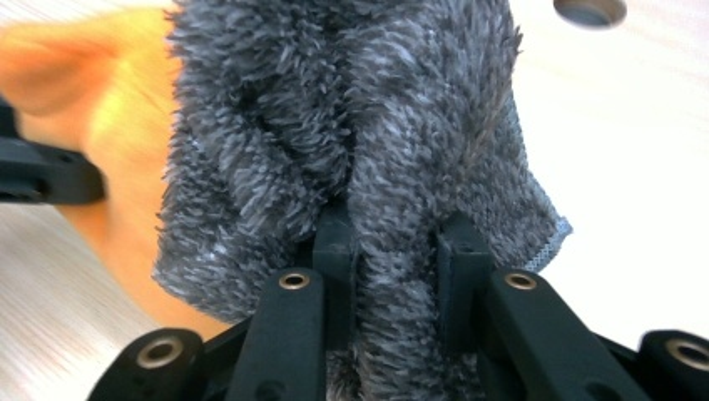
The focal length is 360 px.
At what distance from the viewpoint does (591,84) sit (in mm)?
234

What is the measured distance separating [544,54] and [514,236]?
19.7cm

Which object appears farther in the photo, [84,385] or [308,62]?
[84,385]

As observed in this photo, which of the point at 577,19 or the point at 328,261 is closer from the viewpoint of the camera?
the point at 328,261

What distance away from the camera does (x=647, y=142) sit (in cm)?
21.1

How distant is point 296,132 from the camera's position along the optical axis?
7.8 cm

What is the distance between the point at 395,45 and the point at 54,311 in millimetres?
214

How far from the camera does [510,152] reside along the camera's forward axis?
3.88 inches

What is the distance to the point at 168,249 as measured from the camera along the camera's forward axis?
0.084 m

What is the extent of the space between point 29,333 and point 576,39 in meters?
0.372

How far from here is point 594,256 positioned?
0.596 ft

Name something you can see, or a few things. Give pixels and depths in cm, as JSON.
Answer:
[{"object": "cloth", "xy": [350, 109], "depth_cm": 7.7}, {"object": "orange plush", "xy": [109, 101], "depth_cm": 11.4}]

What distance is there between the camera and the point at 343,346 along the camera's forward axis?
0.078 metres

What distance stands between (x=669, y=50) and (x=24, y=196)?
34.9cm

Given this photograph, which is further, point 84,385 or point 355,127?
point 84,385

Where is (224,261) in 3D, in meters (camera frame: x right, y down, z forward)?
(-0.029, 0.014, 0.081)

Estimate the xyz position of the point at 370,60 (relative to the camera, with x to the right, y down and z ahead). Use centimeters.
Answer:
(0.3, -2.8, 7.2)

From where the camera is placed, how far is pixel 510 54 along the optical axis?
0.076 m
